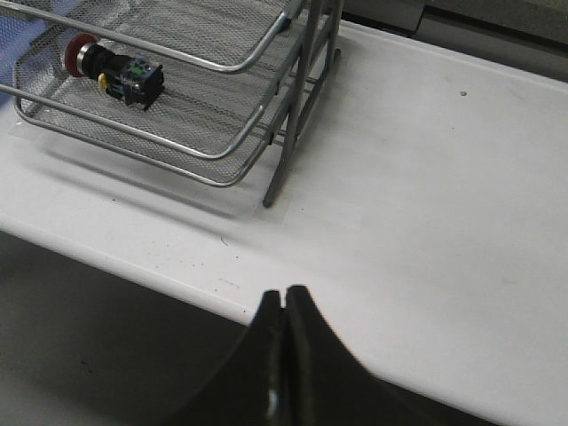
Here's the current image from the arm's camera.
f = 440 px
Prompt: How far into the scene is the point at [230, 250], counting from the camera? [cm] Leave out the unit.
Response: 40.9

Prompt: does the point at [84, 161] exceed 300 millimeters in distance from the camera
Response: Yes

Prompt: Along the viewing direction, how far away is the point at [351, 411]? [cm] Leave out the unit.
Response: 6.2

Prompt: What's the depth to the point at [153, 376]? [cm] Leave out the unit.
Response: 100.5

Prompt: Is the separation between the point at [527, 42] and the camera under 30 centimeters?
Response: No

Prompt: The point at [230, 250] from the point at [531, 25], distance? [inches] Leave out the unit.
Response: 18.8

